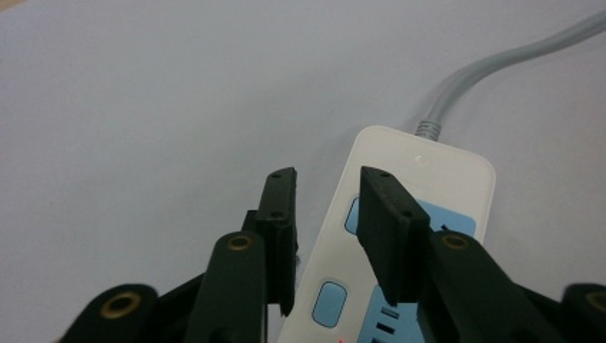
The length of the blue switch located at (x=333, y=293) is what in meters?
0.018 meters
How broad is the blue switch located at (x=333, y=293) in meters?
0.011 meters
